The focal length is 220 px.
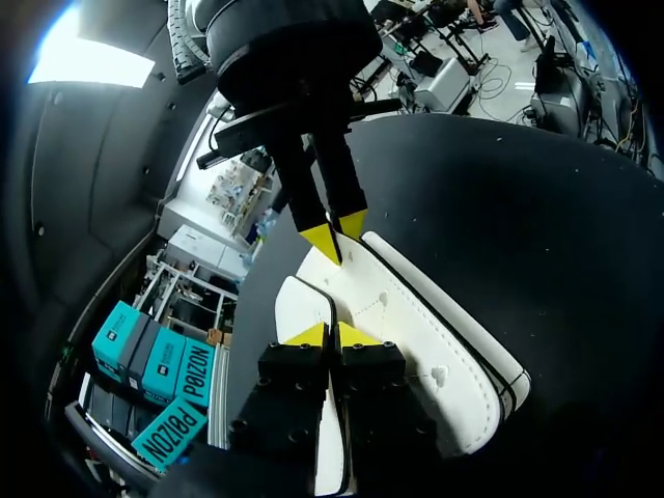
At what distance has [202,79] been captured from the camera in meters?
3.023

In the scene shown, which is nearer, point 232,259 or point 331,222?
point 331,222

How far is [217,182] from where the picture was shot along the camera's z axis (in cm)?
453.2

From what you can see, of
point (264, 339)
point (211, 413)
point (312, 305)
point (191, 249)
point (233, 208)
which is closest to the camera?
point (312, 305)

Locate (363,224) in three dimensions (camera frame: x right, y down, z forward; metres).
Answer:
(0.036, -0.025, 0.246)

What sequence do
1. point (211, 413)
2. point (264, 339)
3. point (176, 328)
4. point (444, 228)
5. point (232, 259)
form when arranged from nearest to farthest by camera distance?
point (444, 228), point (264, 339), point (211, 413), point (176, 328), point (232, 259)

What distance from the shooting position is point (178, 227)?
4.171 meters

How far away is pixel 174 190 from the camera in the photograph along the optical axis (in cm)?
422.5

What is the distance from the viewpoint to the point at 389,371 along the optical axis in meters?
0.073

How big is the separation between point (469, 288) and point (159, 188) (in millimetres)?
5606

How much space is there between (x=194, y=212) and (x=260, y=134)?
5.477m

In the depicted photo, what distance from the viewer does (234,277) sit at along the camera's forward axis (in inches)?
147.35

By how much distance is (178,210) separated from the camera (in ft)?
13.629

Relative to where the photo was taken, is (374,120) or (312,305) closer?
(312,305)

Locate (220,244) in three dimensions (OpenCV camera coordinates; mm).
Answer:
(-2449, -58, 4411)

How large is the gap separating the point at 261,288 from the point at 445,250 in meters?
0.447

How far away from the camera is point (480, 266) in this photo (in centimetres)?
11.1

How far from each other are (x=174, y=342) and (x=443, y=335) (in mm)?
1131

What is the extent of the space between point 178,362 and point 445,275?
1.073 meters

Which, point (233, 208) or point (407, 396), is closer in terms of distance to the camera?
point (407, 396)

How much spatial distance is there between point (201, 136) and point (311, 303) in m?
5.510

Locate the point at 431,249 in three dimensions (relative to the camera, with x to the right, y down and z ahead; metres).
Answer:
(0.073, 0.002, 0.151)

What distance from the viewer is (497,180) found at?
11.7 centimetres
